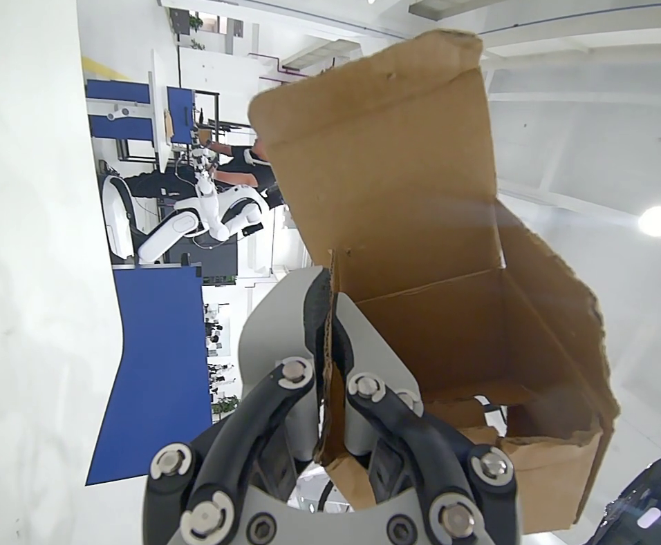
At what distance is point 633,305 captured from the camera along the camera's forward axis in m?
4.08

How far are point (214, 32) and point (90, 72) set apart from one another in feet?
16.09

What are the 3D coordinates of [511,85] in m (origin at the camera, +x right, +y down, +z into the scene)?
(2.952, -3.053, 5.462)

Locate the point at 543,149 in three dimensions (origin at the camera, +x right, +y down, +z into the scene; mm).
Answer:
(3211, -1858, 5008)

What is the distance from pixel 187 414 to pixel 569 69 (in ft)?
20.89

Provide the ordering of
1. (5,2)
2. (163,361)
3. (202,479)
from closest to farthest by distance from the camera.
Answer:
(202,479)
(5,2)
(163,361)

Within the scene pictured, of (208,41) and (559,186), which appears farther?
(208,41)

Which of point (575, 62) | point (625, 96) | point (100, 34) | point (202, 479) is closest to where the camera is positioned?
point (202, 479)

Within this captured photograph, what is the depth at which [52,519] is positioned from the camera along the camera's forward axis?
0.23m

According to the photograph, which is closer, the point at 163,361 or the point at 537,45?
the point at 163,361

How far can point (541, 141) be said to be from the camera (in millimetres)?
5050

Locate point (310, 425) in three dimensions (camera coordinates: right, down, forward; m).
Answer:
(-0.006, 0.043, 0.089)

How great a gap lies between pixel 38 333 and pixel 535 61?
672.5 centimetres

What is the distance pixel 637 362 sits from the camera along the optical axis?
402.0 centimetres

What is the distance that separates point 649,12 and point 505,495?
5.80 m

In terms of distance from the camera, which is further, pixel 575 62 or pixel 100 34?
pixel 575 62

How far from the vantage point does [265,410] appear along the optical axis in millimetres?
77

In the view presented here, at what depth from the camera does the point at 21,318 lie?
0.753ft

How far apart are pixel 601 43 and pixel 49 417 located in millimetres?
6215

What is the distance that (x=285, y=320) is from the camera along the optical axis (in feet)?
0.36

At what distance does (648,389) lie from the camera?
3.89 m

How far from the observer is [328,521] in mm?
57

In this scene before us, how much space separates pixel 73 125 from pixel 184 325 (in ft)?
2.29
